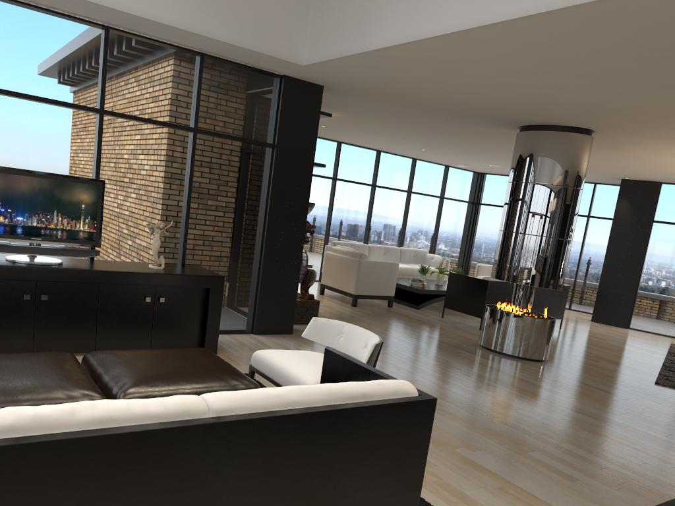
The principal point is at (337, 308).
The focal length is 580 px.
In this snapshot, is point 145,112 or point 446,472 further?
point 145,112

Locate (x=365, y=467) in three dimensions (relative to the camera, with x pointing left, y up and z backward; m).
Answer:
(-0.11, -0.64, -2.34)

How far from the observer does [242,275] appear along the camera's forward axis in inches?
246

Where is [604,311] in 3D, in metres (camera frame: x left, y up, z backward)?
(-5.11, -0.05, -11.13)

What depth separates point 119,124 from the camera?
523 centimetres

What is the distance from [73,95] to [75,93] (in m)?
0.02

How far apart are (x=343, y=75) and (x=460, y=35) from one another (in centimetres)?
186

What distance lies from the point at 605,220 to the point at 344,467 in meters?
11.7

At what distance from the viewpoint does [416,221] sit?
504 inches

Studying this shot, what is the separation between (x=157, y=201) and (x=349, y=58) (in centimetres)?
222

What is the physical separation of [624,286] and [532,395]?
21.6ft

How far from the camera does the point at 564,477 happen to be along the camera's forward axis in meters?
3.71

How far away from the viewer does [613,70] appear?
4.24 metres

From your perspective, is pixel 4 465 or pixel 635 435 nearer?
pixel 4 465

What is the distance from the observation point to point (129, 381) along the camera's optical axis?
3.01 m

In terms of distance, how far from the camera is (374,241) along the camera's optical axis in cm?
1225

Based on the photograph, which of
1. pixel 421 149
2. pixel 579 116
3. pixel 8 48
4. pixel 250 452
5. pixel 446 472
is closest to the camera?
pixel 250 452

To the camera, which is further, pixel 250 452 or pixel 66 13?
pixel 66 13

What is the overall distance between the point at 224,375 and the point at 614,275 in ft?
31.9

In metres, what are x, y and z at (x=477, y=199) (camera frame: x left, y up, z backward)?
(-3.26, 2.54, -13.56)

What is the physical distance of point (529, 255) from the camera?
22.5 feet

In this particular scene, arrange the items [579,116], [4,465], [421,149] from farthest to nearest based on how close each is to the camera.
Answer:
[421,149], [579,116], [4,465]

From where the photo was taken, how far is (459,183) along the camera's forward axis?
13287 millimetres
